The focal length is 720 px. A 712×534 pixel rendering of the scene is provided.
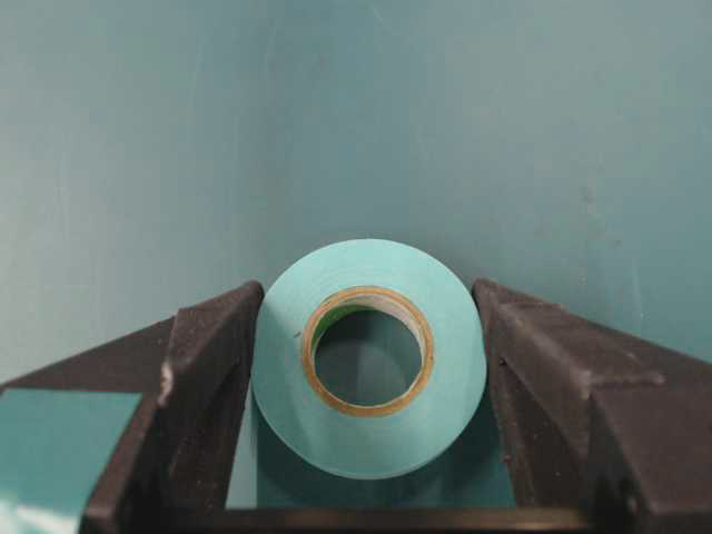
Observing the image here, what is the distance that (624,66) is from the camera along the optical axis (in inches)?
7.66

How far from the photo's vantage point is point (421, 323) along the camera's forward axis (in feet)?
0.506

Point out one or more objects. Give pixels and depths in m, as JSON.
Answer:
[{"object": "tape", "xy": [367, 439], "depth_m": 0.147}]

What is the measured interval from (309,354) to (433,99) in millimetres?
81

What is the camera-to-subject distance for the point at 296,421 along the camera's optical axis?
148 mm

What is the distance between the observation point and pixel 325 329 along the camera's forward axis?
0.170 meters

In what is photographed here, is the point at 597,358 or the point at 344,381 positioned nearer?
the point at 597,358

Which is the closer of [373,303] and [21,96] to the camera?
[373,303]

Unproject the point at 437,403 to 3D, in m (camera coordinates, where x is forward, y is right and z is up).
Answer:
(0.149, 0.018, -0.026)

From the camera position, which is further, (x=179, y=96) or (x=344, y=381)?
(x=179, y=96)

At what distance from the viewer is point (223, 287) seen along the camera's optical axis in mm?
178

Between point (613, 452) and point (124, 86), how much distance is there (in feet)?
0.542

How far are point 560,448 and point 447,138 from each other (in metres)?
0.097

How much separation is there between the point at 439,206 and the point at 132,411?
0.374 feet

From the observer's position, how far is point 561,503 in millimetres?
114

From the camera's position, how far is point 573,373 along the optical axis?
0.100 m

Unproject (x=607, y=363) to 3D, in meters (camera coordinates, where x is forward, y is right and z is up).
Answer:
(0.100, 0.035, -0.012)

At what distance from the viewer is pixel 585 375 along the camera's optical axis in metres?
0.097
